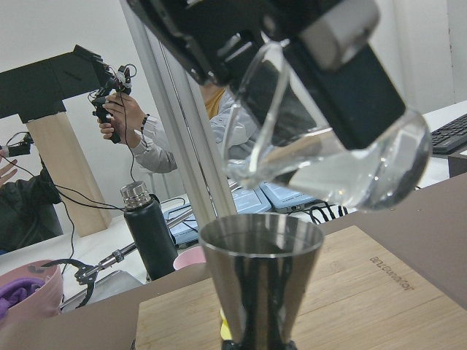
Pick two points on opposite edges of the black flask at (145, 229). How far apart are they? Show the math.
Physical size: about 6.6 cm
Endpoints: (132, 235), (165, 222)
Apparent size = sqrt((165 - 132)^2 + (235 - 222)^2) = 35 px
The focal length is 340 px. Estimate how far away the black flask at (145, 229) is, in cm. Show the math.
Distance from the camera = focal length * physical size / apparent size = 340 * 6.6 / 35 = 64.1 cm
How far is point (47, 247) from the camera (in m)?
1.104
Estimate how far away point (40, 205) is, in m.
1.456
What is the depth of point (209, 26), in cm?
18.6
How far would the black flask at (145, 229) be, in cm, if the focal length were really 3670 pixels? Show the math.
Distance from the camera = focal length * physical size / apparent size = 3670 * 6.6 / 35 = 692.1 cm
